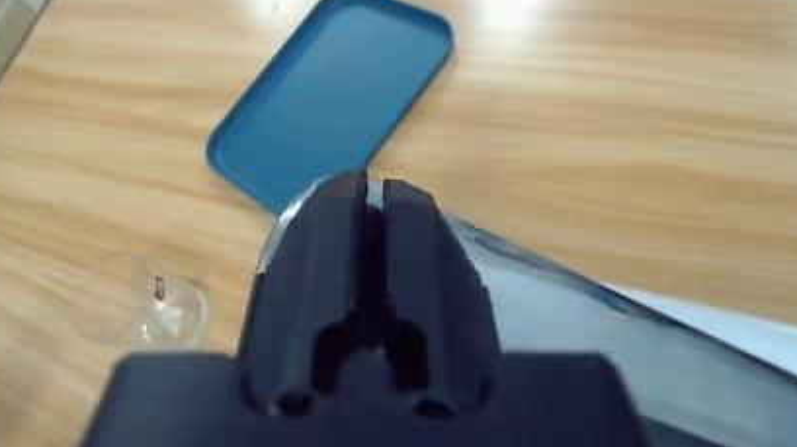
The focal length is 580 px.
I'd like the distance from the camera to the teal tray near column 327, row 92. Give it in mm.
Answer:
554
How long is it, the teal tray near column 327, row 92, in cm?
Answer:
23.5
